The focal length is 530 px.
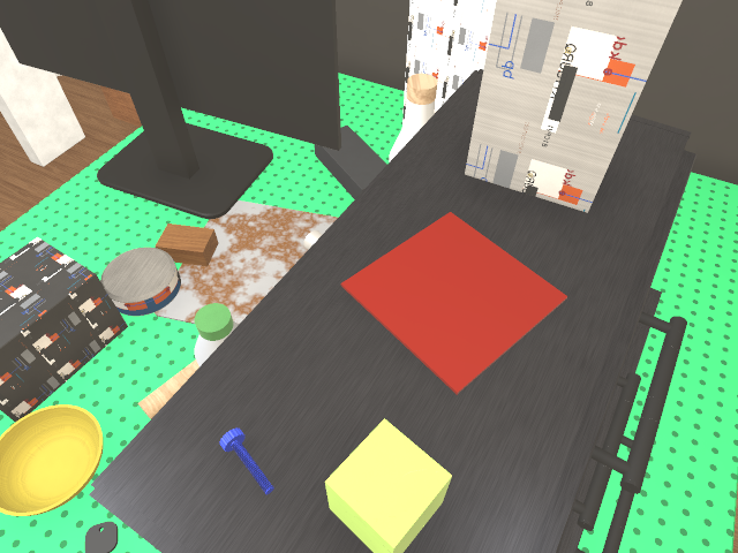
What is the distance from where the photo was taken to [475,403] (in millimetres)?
289

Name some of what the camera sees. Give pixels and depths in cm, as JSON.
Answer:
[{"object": "block", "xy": [386, 490], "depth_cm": 22.2}, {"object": "can", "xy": [142, 281], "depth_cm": 61.6}, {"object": "bolt", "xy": [245, 456], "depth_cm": 26.1}, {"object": "bowl", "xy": [47, 459], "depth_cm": 51.8}]

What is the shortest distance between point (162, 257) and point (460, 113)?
39.3cm

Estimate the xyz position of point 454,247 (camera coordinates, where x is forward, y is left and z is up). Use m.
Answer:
(0.358, -0.058, 0.020)

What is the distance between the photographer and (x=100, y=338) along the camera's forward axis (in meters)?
0.591

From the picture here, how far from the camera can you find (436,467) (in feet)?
0.749

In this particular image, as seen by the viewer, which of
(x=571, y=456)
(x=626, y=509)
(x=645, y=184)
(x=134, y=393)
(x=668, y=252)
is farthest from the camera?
(x=668, y=252)

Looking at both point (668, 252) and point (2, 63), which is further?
point (2, 63)

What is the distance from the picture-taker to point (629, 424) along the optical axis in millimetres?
548

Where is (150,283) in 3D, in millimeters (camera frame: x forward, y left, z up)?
(614, 253, -9)

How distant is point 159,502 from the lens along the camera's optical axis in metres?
0.255

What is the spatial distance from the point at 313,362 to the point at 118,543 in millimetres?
319

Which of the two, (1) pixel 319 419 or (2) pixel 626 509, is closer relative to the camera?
(1) pixel 319 419

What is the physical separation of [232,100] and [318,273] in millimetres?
406

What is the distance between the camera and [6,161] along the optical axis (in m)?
2.241

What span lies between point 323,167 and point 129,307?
0.349 metres

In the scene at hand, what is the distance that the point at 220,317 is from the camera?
44.7 cm

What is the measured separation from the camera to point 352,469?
0.746 feet
